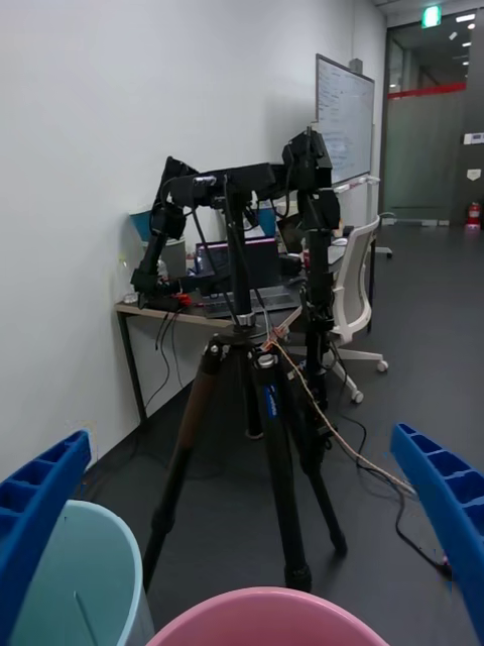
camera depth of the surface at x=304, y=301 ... 0.7 m.
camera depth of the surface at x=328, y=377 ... 2.4 m.
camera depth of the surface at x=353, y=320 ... 2.1 m.
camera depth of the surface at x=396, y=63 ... 5.4 m.
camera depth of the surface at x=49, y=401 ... 1.6 m.
